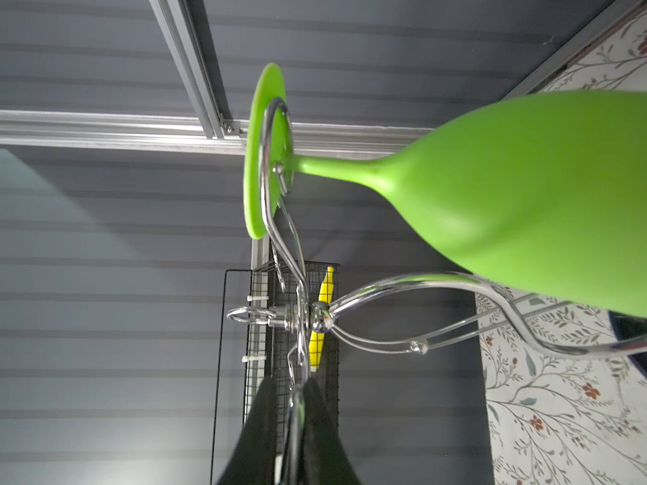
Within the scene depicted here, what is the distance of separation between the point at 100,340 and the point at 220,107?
42.4cm

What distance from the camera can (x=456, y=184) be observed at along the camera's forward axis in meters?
0.104

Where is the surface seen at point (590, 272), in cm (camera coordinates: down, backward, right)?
(0.9, -10.5, 8.9)

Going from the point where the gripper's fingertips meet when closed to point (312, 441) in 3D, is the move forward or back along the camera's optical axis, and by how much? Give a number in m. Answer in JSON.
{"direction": "back", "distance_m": 0.026}

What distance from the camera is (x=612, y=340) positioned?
314 millimetres

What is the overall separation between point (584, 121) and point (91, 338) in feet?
1.960

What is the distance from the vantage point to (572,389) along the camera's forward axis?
349mm

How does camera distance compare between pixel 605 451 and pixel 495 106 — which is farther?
pixel 605 451

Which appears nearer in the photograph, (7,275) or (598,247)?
(598,247)

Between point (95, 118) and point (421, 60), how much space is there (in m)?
0.551

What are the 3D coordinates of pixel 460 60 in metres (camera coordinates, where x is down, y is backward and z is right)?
(-0.235, -0.395, 0.184)

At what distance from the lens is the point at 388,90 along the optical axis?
0.440m

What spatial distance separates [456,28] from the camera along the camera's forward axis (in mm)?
347

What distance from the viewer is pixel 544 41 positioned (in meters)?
0.379

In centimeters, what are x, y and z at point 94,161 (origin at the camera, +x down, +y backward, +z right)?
(-14.3, -46.2, -43.5)

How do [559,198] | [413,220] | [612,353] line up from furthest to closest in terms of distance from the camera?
[612,353] → [413,220] → [559,198]

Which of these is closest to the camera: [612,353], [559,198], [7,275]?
[559,198]

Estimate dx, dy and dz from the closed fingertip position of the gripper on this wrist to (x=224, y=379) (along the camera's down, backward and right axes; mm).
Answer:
(168, -350, -156)

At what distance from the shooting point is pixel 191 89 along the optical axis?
0.359 m

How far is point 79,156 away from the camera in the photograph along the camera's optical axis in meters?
0.459

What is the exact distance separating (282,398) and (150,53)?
0.516m

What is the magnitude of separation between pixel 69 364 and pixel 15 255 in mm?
206

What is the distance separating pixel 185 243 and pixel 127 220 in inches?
4.45

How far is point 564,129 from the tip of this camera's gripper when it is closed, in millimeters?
119

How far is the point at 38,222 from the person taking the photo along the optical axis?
426 mm

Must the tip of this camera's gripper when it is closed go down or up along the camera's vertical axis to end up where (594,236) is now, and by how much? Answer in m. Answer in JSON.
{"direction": "up", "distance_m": 0.050}

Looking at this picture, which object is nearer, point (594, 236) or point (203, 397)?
point (594, 236)
